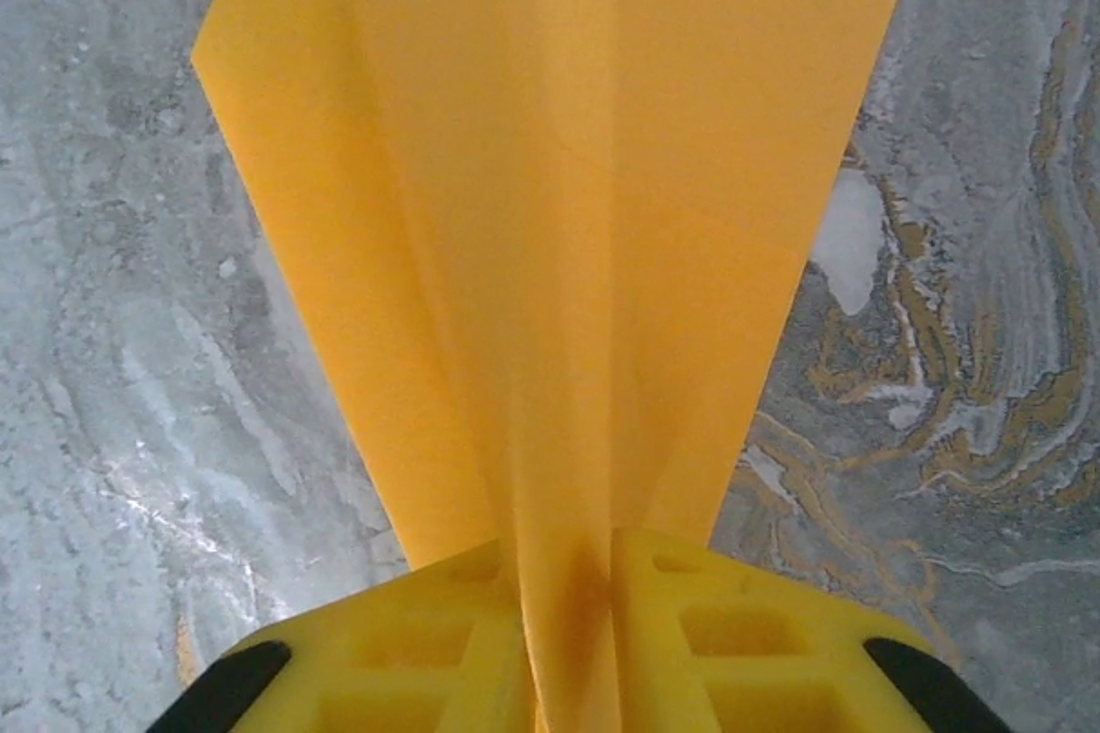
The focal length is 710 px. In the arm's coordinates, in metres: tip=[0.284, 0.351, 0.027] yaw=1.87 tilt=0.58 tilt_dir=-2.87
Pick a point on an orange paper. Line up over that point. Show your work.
Orange paper: at (569, 189)
Spot straight below the gripper: (578, 566)
Gap right in the picture ≈ -0.001 m
Gap up in the picture ≈ 0.052 m
Picture right, in the arm's axes = (cos(yaw), sin(yaw)) = (cos(1.87), sin(1.87)) = (-0.295, 0.956)
Picture up, in the arm's axes = (-sin(yaw), cos(yaw)) = (-0.956, -0.295)
Move = gap right * picture right + gap up * picture up = -0.001 * (-0.295, 0.956) + 0.052 * (-0.956, -0.295) = (-0.049, -0.016) m
Goal = tip + move = (0.284, 0.351) + (-0.049, -0.016) = (0.235, 0.335) m
Distance to move = sqrt((-0.049)^2 + (-0.016)^2) = 0.052 m
Lined up already (within 0.02 m)? 0.052 >= 0.02, so no
